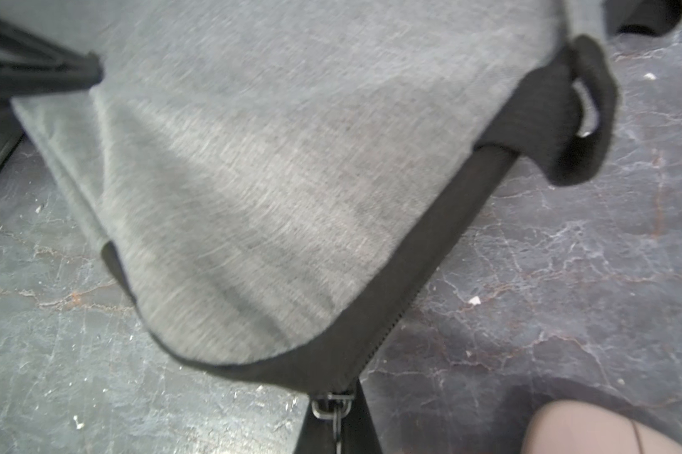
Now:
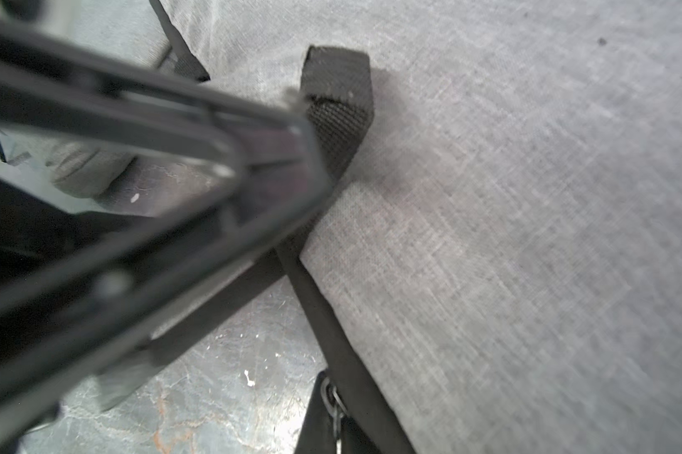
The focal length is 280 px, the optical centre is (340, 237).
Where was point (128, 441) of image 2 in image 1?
out of view
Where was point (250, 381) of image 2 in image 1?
[79, 425]
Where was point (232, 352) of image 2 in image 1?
[62, 403]
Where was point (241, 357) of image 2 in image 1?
[70, 405]
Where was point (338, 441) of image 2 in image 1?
on the gripper
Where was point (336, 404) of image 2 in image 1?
on the gripper
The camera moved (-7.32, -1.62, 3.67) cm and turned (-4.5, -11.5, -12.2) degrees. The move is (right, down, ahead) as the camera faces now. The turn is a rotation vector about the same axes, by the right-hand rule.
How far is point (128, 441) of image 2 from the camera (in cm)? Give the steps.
In image 1: out of view, so can't triangulate
Depth ≈ 15.0 cm
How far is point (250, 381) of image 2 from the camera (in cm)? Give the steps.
In image 1: (79, 425)
Lens distortion: small, but non-square pixels can throw off triangulation
Depth ≈ 13.9 cm
